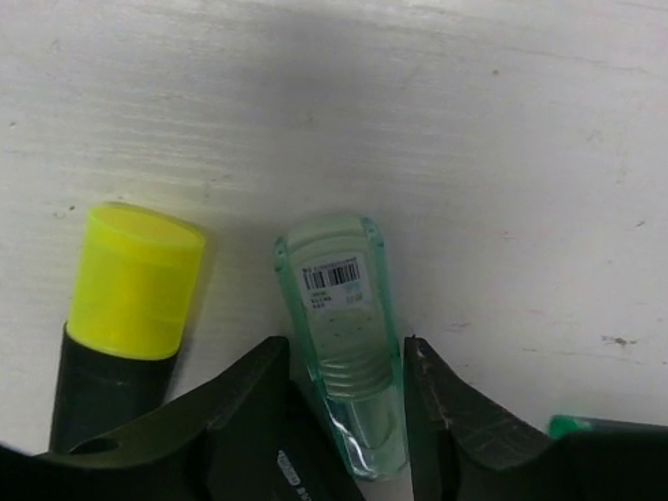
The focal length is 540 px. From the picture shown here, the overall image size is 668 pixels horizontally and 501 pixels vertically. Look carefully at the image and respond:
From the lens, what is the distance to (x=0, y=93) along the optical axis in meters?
0.121

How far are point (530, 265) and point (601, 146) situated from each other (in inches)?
1.39

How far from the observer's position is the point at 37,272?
137mm

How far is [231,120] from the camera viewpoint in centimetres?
12.6

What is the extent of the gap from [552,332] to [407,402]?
0.057m

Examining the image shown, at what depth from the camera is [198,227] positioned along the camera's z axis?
0.444 feet

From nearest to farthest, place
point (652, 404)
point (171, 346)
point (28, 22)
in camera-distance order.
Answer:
point (28, 22), point (171, 346), point (652, 404)

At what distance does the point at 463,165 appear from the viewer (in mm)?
133

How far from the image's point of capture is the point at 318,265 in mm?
128

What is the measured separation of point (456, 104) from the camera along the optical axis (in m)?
0.127

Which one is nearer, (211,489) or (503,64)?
(211,489)

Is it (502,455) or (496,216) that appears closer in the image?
(502,455)

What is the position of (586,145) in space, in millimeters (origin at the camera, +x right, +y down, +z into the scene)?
(64, -26, 133)

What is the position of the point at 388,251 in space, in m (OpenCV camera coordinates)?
(0.014, 0.000, 0.141)

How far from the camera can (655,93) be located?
129mm

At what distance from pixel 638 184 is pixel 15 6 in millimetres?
150

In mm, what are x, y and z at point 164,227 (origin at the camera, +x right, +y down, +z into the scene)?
(-40, -5, 129)

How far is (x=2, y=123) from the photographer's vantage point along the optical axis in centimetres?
12.3

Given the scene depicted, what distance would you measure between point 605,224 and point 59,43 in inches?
5.43

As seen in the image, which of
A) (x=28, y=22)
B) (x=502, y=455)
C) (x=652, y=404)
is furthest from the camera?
(x=652, y=404)

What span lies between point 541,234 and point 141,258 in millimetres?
101

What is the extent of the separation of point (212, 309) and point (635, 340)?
126mm

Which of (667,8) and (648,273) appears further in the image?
(648,273)
